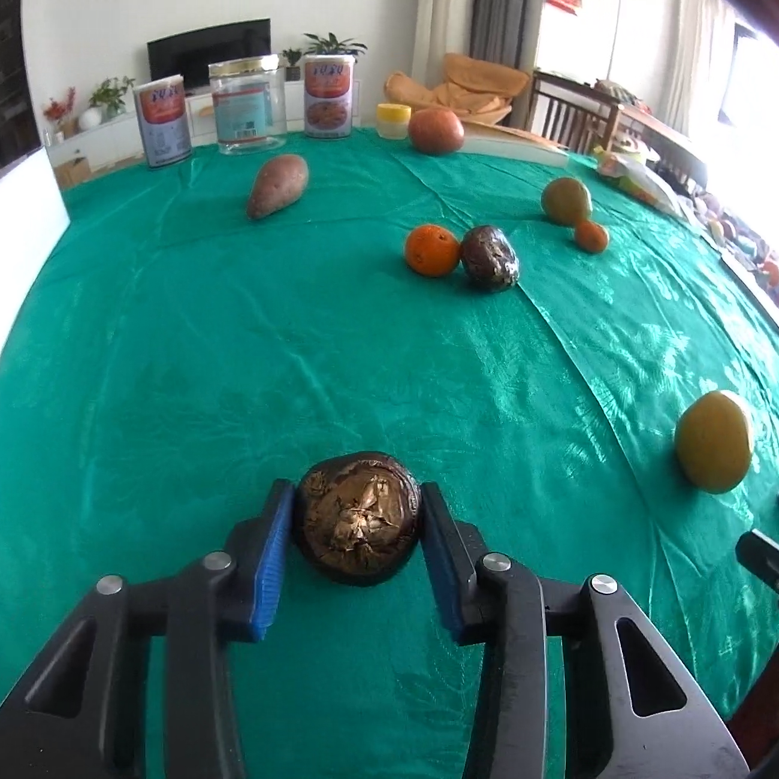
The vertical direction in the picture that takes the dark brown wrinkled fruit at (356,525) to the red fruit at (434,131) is up.
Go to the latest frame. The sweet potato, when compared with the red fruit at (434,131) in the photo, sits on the left.
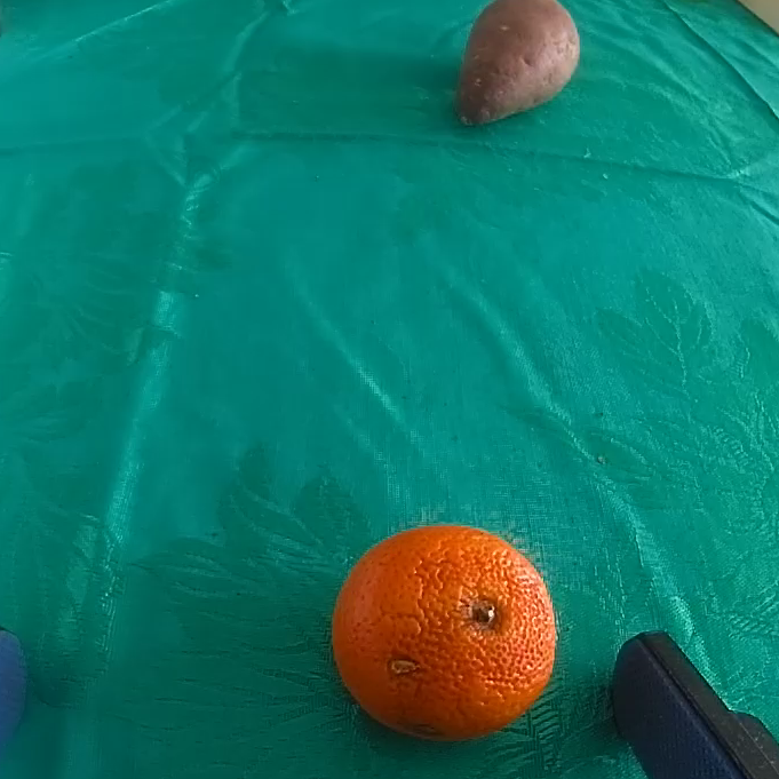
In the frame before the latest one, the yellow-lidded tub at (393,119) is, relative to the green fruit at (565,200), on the left.
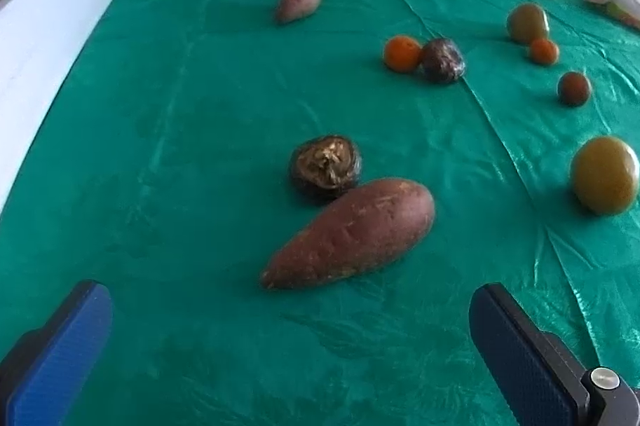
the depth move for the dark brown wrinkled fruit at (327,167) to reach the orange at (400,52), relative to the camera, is farther
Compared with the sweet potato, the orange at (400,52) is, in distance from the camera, farther.
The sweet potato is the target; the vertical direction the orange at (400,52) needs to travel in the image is down.
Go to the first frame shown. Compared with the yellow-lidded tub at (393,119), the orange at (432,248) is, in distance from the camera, closer.
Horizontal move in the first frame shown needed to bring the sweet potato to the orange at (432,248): right.
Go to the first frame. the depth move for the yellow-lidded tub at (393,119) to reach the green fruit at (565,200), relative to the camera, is closer
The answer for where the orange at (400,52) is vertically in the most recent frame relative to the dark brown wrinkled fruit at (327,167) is up.
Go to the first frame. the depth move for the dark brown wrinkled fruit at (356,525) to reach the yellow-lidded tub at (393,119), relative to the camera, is farther
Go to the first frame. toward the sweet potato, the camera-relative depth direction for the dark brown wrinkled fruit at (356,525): farther
